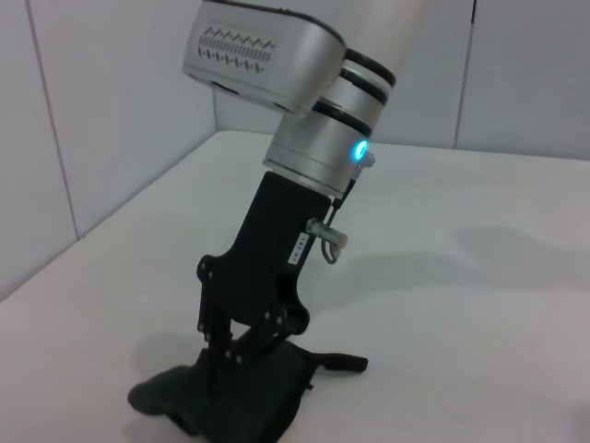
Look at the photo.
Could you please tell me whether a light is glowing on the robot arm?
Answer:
Yes, there is.
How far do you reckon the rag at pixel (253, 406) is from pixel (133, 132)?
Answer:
Around 43.4cm, point to point.
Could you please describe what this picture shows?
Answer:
A silver and black robot arm reaches down with its black gripper to a dark, crumpled cloth-like item on a white surface, with pale panels behind.
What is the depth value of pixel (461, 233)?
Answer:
65.3cm.
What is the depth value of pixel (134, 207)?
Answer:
It's 70.4cm away.
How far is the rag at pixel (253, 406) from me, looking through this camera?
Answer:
About 38.4cm.
